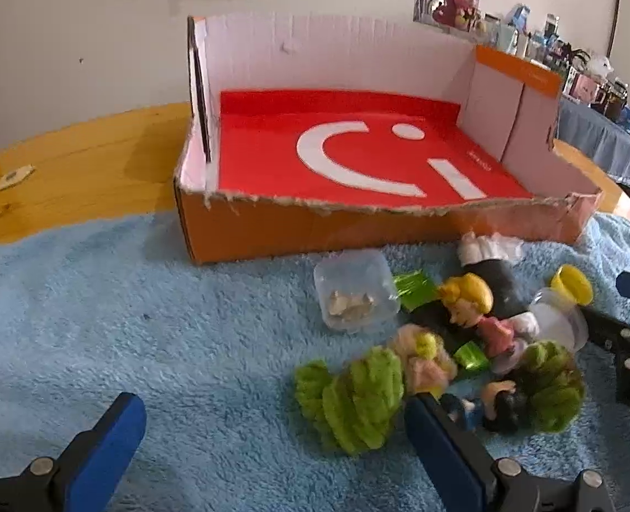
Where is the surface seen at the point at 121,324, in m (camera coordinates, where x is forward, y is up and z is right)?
(0.132, -0.029, -0.086)

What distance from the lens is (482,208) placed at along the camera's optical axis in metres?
0.14

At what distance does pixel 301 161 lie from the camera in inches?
9.63

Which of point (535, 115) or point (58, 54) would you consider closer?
point (535, 115)

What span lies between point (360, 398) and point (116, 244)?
0.500ft

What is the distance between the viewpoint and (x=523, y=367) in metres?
0.12

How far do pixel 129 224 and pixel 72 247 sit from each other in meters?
0.04

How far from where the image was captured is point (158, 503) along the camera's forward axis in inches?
3.21

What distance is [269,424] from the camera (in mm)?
109

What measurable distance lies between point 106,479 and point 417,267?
15.8cm

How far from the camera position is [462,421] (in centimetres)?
10.1

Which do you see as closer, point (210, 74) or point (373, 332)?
point (373, 332)

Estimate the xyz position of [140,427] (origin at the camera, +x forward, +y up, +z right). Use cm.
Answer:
(9.0, -5.6, -5.7)

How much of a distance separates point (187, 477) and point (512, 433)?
0.427ft

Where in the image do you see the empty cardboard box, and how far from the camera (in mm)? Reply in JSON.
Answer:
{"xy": [329, 234], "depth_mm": 156}

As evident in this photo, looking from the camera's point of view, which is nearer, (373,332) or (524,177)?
(373,332)

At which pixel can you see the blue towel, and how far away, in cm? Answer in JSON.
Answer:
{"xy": [108, 306], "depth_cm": 13.9}

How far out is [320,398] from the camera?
0.339 feet

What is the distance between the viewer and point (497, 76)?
0.27m
